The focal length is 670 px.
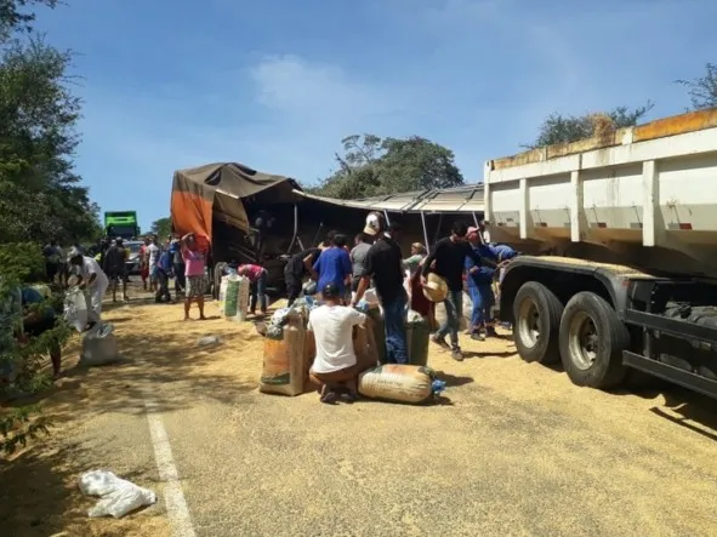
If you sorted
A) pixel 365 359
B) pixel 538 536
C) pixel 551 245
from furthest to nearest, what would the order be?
pixel 551 245 → pixel 365 359 → pixel 538 536

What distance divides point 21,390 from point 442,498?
10.7ft

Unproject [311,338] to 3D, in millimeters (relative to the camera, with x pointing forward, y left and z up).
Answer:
(6760, 476, -709)

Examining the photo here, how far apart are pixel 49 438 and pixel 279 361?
6.96 ft

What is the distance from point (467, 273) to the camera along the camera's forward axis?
9685mm

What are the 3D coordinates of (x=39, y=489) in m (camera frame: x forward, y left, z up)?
(4.56, 2.16, -1.49)

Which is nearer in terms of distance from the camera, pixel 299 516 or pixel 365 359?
pixel 299 516

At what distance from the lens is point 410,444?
5.10m

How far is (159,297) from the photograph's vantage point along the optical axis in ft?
56.2

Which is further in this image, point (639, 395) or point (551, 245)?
point (551, 245)

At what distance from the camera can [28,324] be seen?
701cm

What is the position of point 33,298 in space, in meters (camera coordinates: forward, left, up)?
(6.81, 3.29, -0.31)

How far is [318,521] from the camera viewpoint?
382 cm

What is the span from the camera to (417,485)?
430cm

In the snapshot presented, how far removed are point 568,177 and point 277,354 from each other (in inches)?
143

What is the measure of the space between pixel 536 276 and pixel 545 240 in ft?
1.59

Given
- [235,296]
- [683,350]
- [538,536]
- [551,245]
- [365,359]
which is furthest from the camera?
[235,296]

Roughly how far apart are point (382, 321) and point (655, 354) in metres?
2.74

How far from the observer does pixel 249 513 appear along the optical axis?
3953mm

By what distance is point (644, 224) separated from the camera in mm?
5950

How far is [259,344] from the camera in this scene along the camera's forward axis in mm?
9862

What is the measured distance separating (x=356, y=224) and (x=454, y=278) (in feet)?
27.9
